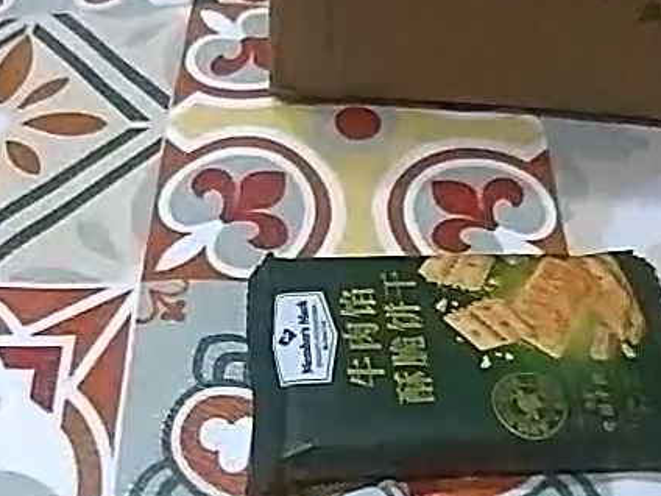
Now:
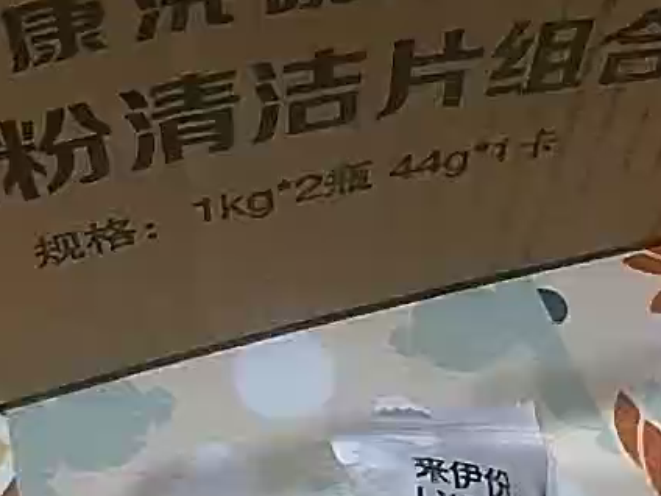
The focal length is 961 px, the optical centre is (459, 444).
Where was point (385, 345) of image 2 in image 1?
out of view
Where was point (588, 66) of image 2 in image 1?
out of view
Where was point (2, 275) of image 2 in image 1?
[616, 15]
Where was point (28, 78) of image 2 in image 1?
out of view
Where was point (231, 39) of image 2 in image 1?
out of view
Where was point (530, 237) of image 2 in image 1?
out of view
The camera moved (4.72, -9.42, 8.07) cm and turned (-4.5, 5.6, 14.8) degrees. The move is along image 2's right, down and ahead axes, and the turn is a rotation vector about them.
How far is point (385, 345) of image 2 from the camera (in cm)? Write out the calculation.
Match in image 1: out of view, so can't triangulate
Depth by eye ≈ 15.5 cm
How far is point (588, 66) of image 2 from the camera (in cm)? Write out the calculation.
Match in image 1: out of view, so can't triangulate
Depth by eye ≈ 11.7 cm
